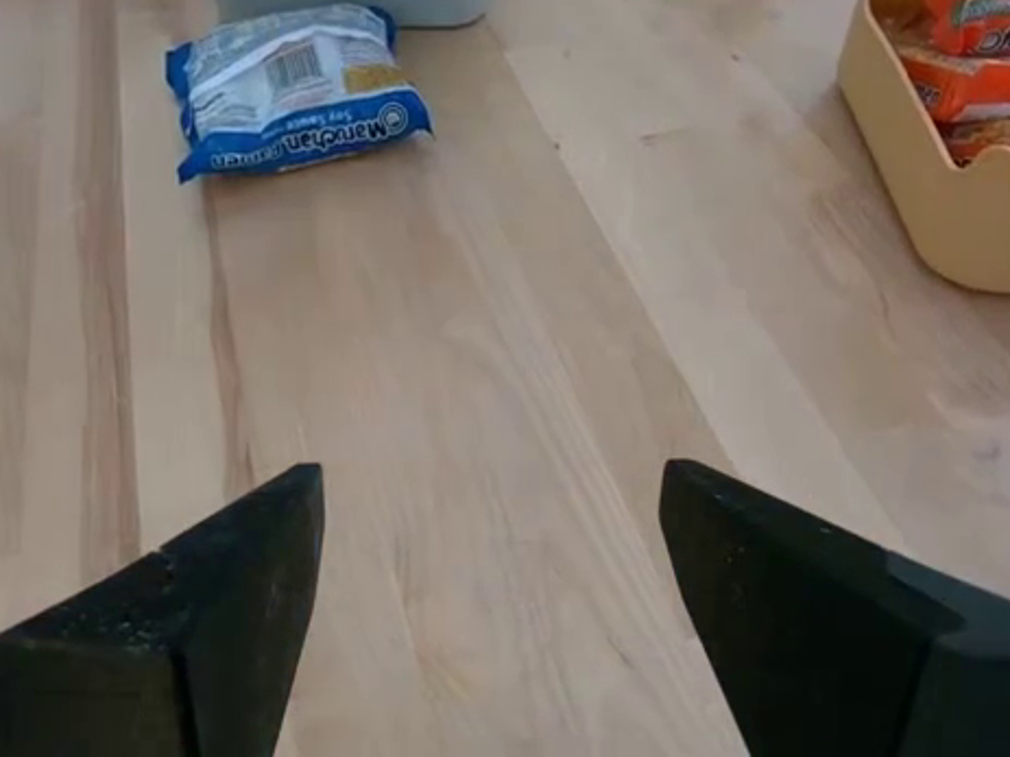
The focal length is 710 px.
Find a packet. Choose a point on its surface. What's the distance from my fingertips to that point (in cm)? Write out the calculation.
Where the fingertips would meet: at (489, 486), depth ≈ 10.9 cm
Packet: at (293, 86), depth ≈ 36.2 cm
Ahead = object depth − fingertip depth = 36.2 − 10.9 = 25.3 cm
Right of the fingertips ≈ -7.6 cm
Down from the fingertips ≈ -16.3 cm
Total distance = √(ahead² + right² + down²) = √(25.3² + (-7.6)² + (-16.3)²) = 31.0 cm
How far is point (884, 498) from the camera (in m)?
0.27
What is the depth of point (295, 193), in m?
0.37
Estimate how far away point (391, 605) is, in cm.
25.6
